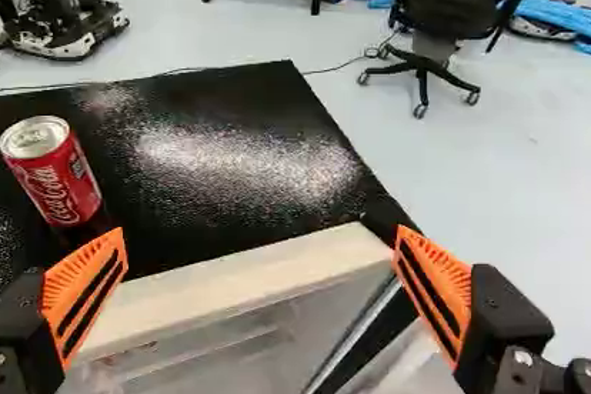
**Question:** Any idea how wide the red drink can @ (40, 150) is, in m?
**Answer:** 0.059 m.

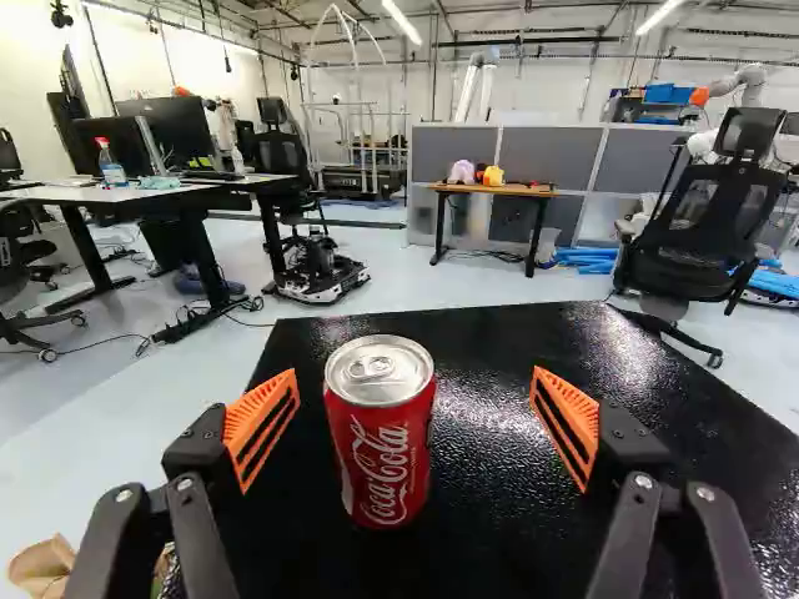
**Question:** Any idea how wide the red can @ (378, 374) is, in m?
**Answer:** 0.050 m.

